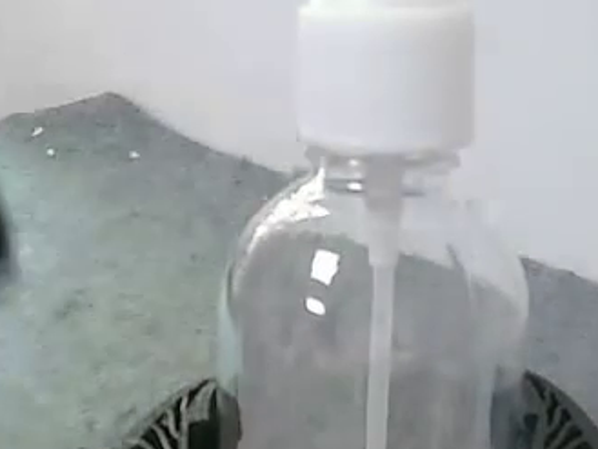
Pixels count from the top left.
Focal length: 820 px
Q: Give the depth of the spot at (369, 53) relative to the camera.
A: Approx. 10.1 centimetres.
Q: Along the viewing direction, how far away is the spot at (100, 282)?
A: Approx. 57.6 centimetres.
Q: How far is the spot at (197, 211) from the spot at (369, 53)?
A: Approx. 55.1 centimetres.
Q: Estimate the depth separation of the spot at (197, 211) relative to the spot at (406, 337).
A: Approx. 54.0 centimetres.
